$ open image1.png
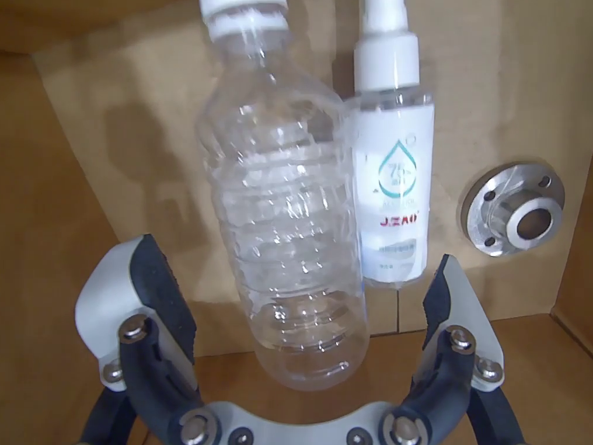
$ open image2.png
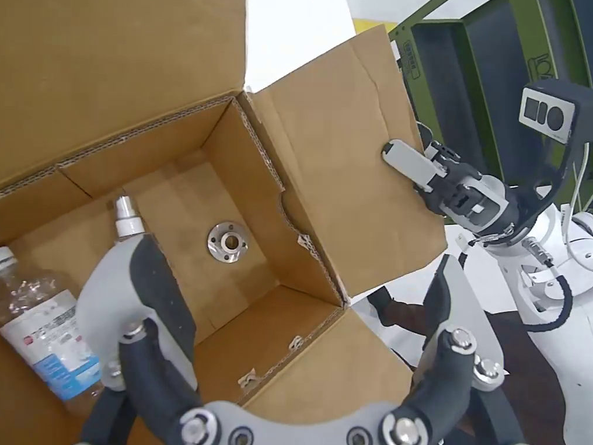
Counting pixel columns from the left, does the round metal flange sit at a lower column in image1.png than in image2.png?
No.
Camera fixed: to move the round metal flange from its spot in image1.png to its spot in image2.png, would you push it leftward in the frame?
Yes.
